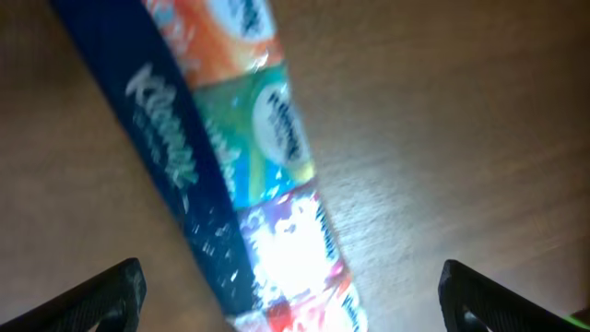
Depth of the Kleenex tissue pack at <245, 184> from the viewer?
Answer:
About 125 millimeters from the camera.
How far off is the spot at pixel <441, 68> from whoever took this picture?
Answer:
Around 207 millimeters.
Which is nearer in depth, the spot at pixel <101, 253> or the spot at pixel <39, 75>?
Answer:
Should be the spot at pixel <39, 75>.
